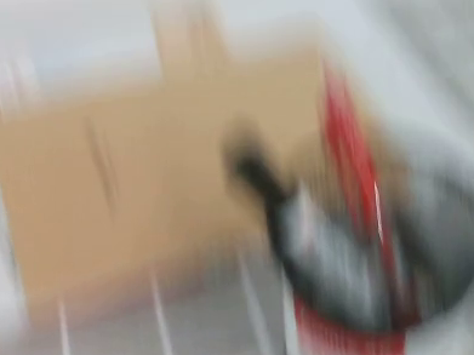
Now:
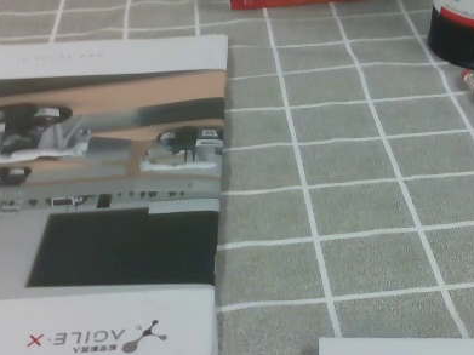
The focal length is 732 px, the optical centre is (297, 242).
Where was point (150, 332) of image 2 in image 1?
out of view
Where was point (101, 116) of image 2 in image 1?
out of view
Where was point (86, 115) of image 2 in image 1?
out of view
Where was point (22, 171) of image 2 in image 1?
out of view
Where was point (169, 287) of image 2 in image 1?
out of view
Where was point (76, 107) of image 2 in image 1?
out of view
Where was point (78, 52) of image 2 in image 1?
out of view
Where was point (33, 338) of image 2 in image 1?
out of view
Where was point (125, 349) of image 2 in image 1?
out of view
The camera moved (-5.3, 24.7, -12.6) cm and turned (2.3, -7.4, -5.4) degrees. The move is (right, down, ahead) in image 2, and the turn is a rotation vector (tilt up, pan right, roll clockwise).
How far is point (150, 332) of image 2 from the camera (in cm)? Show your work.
Same point in image 1: out of view, so can't triangulate
Estimated depth: about 28.8 cm
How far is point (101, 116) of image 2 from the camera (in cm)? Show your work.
Same point in image 1: out of view, so can't triangulate
Estimated depth: about 40.9 cm
